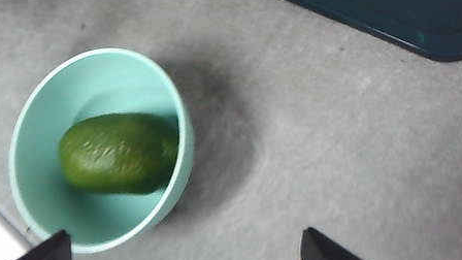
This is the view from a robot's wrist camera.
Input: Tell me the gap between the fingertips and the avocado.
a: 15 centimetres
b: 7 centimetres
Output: a
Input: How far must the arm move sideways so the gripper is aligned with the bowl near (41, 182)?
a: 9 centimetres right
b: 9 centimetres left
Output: b
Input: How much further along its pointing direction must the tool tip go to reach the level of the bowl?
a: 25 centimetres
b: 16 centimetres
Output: b
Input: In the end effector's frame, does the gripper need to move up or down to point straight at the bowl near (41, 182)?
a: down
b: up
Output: a
